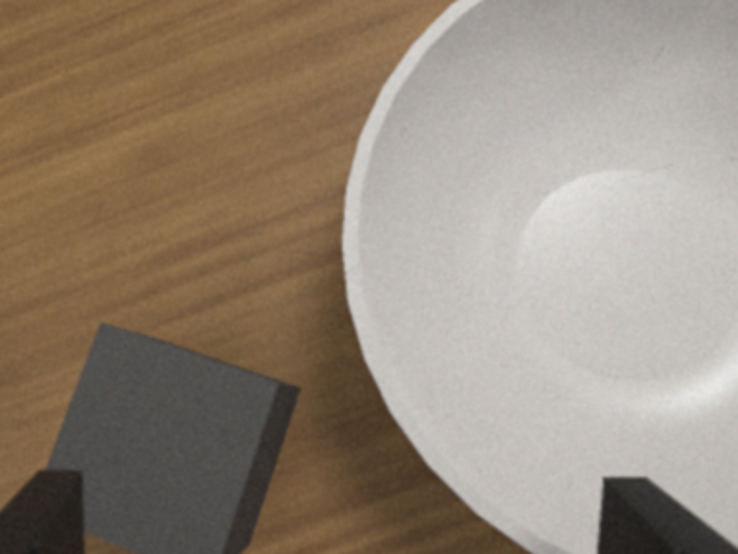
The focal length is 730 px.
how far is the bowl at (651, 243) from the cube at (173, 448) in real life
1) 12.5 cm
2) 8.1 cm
1
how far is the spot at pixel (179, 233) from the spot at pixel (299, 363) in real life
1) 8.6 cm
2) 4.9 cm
2
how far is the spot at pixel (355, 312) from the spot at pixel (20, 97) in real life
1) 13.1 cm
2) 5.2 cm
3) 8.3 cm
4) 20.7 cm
1
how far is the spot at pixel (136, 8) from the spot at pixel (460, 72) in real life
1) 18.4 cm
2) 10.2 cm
2
